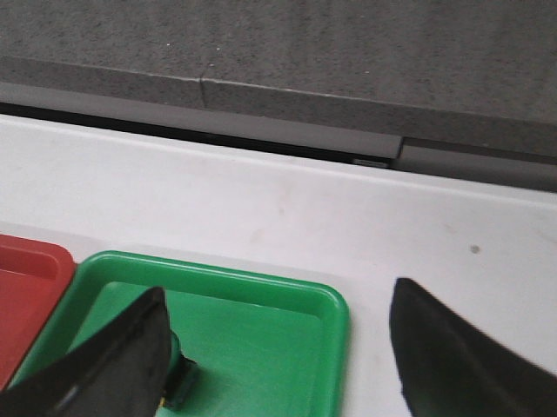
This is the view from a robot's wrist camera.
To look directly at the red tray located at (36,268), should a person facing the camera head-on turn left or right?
right

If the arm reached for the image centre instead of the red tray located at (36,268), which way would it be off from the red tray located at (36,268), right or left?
right

